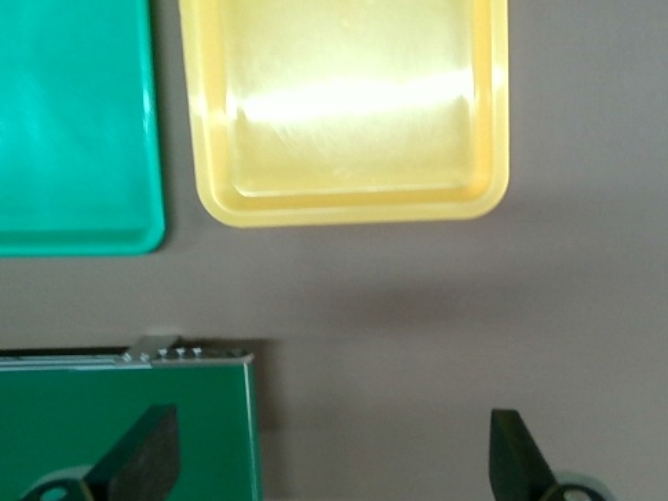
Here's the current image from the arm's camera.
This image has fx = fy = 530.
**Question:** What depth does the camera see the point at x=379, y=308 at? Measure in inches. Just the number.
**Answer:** 19.5

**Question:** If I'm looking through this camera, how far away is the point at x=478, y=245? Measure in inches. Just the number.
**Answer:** 18.7

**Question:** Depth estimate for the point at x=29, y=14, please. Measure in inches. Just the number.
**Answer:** 18.7

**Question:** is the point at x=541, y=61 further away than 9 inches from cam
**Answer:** yes

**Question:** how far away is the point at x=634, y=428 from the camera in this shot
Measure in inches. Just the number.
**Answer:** 19.5

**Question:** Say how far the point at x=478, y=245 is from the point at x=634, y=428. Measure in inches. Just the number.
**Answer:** 9.3

